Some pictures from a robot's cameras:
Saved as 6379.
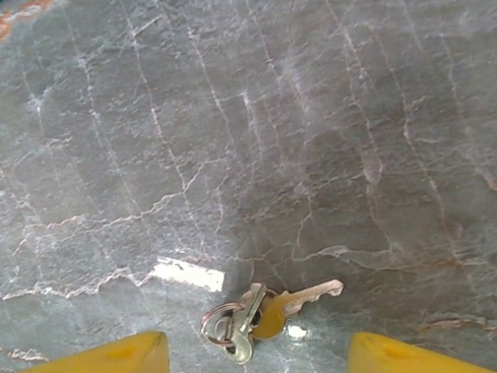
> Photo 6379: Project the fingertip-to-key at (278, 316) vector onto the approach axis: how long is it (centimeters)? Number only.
1.4
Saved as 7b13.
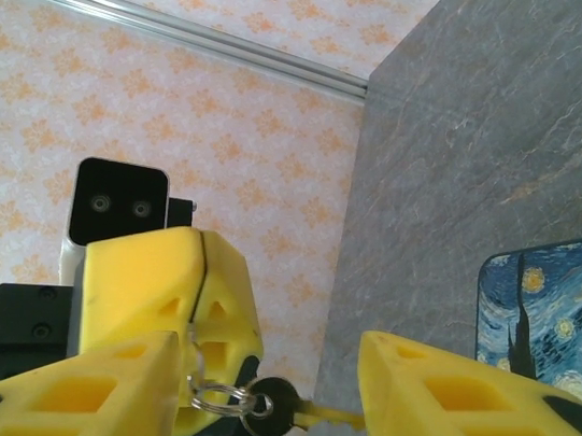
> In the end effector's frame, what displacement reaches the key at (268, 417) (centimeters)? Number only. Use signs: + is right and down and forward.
-0.1, 6.8, 3.2
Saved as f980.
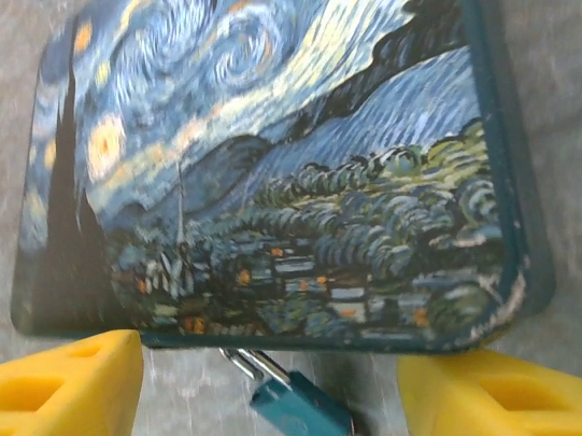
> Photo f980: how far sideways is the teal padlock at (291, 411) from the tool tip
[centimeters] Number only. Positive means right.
0.7
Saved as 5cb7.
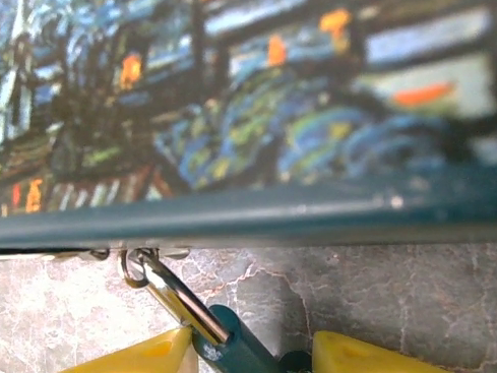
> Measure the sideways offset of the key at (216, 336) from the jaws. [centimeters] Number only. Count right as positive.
-0.9
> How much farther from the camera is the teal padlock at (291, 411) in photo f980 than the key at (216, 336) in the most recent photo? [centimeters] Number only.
4.8
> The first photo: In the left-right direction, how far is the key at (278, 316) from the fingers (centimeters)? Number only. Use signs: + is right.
0.5
